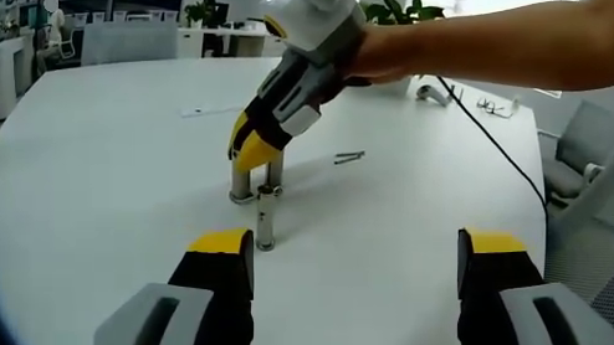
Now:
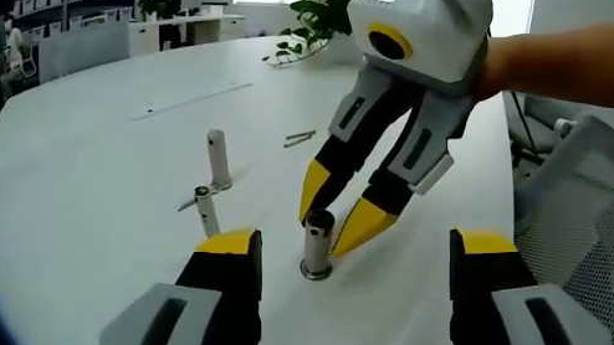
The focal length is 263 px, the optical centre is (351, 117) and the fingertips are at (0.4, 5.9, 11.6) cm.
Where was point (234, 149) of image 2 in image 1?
[288, 159]
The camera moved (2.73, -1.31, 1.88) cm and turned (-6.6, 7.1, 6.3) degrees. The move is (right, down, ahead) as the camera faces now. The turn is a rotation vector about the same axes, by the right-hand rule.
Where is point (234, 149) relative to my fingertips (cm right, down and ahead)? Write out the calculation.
Match in image 1: (288, 159)
Lens distortion: too large to triangulate
Estimated depth ≈ 32.9 cm
Right of the camera ≈ -15.8 cm
Down from the camera ≈ 4.3 cm
From the fingertips = (right, down, depth) - fingertips = (-15.8, 4.3, 32.9) - (0.4, 5.9, 11.6) = (-16.2, -1.6, 21.3) cm
Is that point where the fingertips would close? no
